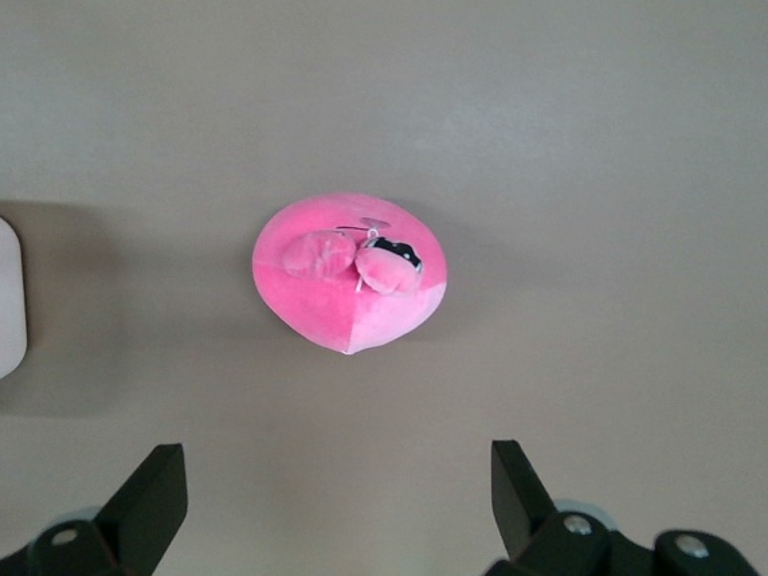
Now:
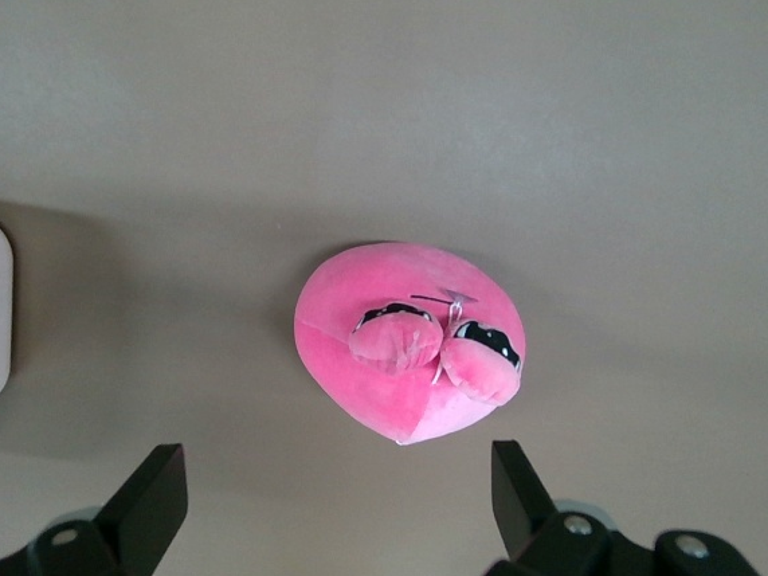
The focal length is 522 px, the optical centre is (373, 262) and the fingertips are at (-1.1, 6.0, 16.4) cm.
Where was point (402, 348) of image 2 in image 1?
[318, 254]
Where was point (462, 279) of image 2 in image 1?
[382, 214]
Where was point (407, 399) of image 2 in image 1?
[339, 307]
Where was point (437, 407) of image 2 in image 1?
[363, 311]
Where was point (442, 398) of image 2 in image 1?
[366, 303]
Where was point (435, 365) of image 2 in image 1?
[356, 275]
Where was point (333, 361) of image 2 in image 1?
[280, 287]
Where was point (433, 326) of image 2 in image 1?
[344, 239]
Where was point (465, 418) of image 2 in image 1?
[391, 321]
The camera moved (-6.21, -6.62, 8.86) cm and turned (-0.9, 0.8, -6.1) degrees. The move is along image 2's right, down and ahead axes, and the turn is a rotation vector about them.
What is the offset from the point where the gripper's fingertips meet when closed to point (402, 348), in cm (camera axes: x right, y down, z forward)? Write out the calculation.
Match in image 1: (318, 254)
Lens distortion: small
With the camera's turn undone = (318, 254) rotated by (0.9, -0.8, 6.1) degrees = (312, 240)
Disparity in y = 240 - 348 = -108 px
Pixels from centre = 240 - 262 = -22 px
Depth = (focal length * move down - pixels from centre * move ahead) / disparity = (522 * (-6.62) - (-22) * 8.86) / (-108) = (-3455.64 - (-194.92)) / (-108) = -3260.72 / (-108) = 30.2 cm
Right of the camera = (x - centre x) * depth / focal length = (402 - 373) * 30.2 / 522 = 1.7 cm
Down from the camera = (y - centre y) * depth / focal length = (348 - 262) * 30.2 / 522 = 5.0 cm
Offset = (right, down, depth) - fingertips = (1.7, 5.0, 30.2) - (-1.1, 6.0, 16.4) = (2.8, -1.0, 13.8) cm
Is that point where the fingertips would close? no
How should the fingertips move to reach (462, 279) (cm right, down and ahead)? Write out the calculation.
Match in image 1: (382, 214)
Lens distortion: small
With the camera's turn undone = (382, 214) rotated by (0.9, -0.8, 6.1) degrees = (380, 207)
Disparity in x = 380 - 462 = -82 px
Pixels from centre = 380 - 373 = 7 px
Depth = (focal length * move right - pixels from centre * move ahead) / disparity = (522 * (-6.21) - 7 * 8.86) / (-82) = (-3241.62 - 62.02) / (-82) = -3303.64 / (-82) = 40.3 cm
Right of the camera = (x - centre x) * depth / focal length = (462 - 373) * 40.3 / 522 = 6.9 cm
Down from the camera = (y - centre y) * depth / focal length = (279 - 262) * 40.3 / 522 = 1.3 cm
Offset = (right, down, depth) - fingertips = (6.9, 1.3, 40.3) - (-1.1, 6.0, 16.4) = (8.0, -4.7, 23.9) cm
Is that point where the fingertips would close? no
